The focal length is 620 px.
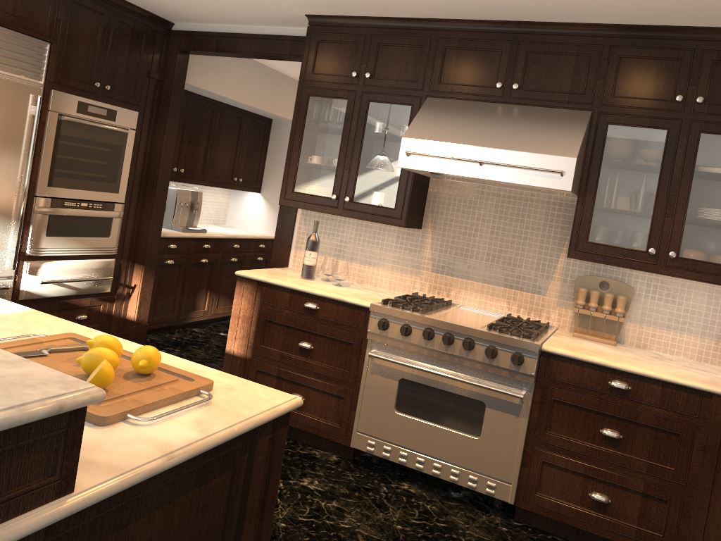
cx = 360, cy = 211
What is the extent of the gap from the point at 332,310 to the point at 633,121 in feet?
6.26

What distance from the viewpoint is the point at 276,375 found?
368 centimetres

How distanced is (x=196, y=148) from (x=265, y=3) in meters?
2.20

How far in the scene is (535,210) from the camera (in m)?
3.69

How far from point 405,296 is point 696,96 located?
1879 millimetres

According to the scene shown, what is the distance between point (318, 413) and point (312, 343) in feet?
1.30

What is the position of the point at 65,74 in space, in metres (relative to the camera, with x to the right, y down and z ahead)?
(-1.96, -0.91, 4.14)

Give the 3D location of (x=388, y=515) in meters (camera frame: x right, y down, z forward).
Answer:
(0.13, 1.45, 2.96)

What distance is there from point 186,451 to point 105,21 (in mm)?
3848

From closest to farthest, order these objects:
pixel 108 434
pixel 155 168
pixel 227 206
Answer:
pixel 108 434 → pixel 155 168 → pixel 227 206

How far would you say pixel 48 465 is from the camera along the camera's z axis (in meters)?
1.00

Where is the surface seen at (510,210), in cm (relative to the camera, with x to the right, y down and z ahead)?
(91, 0, 375)

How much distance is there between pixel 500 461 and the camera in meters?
3.10

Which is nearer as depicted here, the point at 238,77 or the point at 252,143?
the point at 238,77

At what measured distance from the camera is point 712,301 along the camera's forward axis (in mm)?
3294

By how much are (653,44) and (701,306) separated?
1.40 meters

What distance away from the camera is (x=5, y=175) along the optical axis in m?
3.86

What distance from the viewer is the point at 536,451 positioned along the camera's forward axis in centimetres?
305

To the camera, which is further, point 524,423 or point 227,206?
point 227,206

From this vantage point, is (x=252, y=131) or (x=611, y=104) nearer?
(x=611, y=104)

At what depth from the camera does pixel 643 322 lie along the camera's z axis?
3.42 metres

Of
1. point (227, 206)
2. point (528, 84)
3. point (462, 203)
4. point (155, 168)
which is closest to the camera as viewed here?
point (528, 84)

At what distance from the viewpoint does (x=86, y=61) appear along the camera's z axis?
427 centimetres
